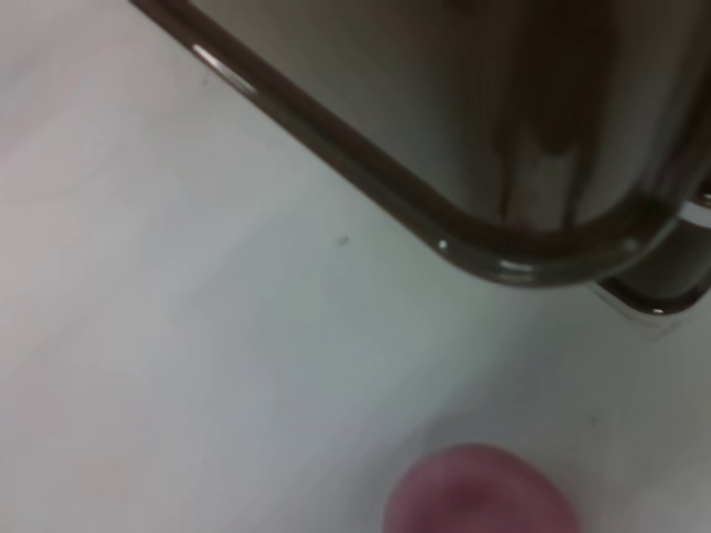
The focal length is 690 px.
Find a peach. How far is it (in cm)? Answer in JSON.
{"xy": [483, 493], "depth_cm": 26.1}
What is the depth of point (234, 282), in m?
0.315
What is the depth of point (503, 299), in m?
0.289
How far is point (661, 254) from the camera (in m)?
0.217
